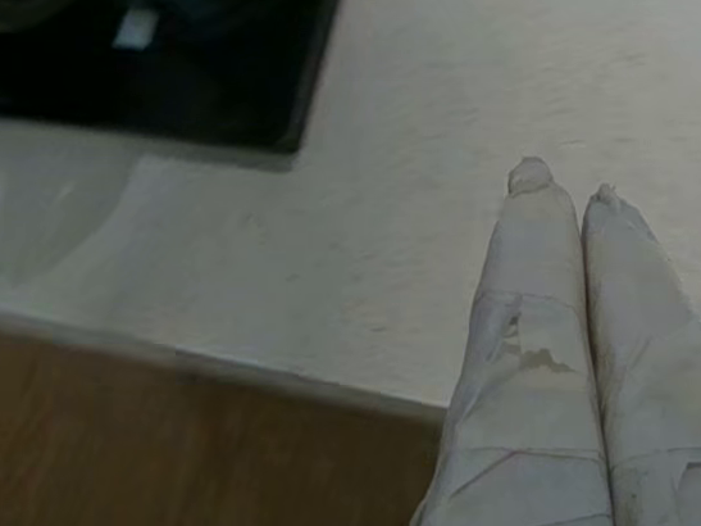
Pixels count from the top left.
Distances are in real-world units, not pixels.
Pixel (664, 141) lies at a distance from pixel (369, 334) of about seventeen centimetres.
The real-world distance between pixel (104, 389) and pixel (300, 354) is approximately one hundred eighteen centimetres.
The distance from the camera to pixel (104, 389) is one hundred fifty-two centimetres.
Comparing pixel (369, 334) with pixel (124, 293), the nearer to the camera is pixel (369, 334).
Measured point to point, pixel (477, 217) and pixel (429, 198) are three centimetres apart.
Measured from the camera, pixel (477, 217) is forty centimetres away.
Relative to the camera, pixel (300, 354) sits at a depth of forty-two centimetres.
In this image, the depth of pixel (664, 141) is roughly thirty-six centimetres.
